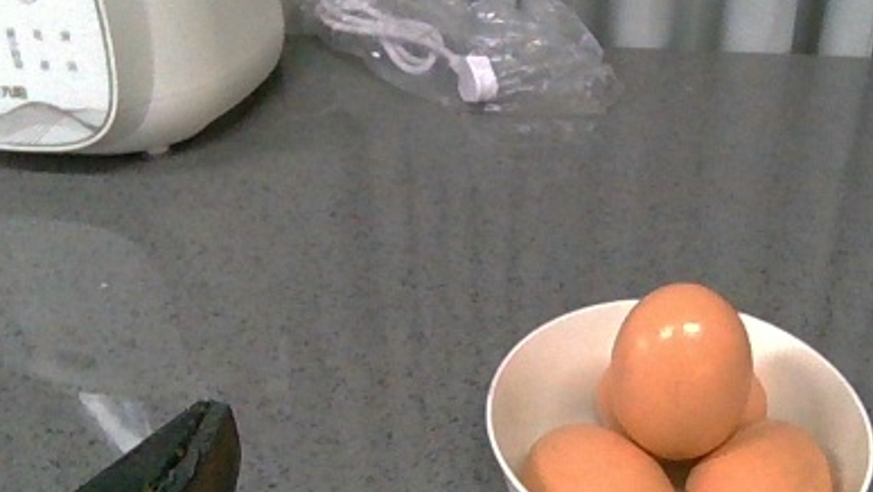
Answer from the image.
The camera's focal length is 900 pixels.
which way should the gripper go, right or left, to give the egg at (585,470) more room?
Left.

As seen in the frame, should the white bowl at (544,387) be carried up or down to reach the egg?
Down.

